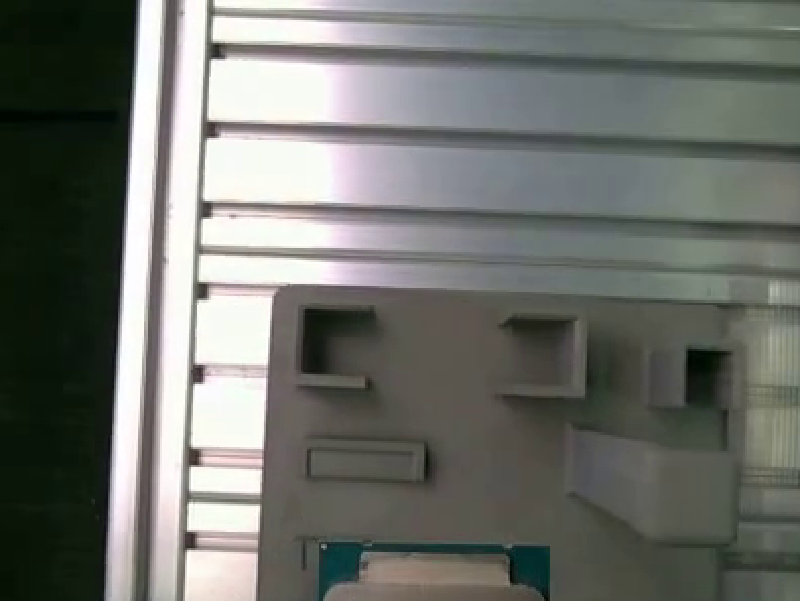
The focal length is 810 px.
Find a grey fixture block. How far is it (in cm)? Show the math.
Pixel: (675, 494)
Opposite edges: (644, 536), (657, 443)
Apparent size = sqrt((657 - 644)^2 + (536 - 443)^2) = 94 px
Real size ≈ 2.8 cm
Depth = focal length * real size / apparent size = 810 * 2.8 / 94 = 24.1 cm
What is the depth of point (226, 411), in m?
0.389
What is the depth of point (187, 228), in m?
0.392
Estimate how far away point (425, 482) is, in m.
0.379
